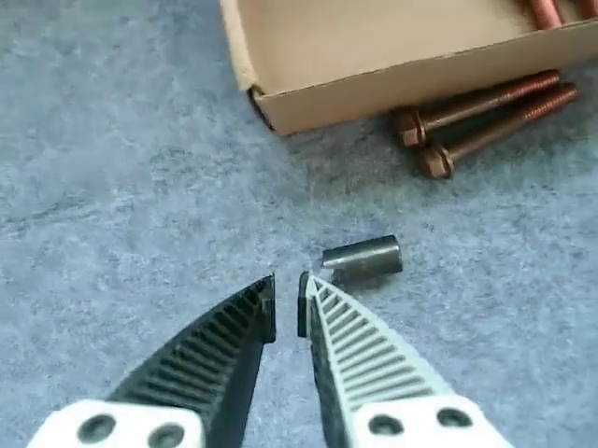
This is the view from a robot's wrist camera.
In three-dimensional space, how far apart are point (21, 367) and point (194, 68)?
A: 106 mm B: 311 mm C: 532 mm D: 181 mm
D
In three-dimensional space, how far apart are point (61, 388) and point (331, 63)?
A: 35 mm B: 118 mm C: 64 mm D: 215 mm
D
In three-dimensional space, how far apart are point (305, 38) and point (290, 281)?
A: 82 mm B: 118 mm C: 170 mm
B
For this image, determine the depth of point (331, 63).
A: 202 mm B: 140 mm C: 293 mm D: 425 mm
A
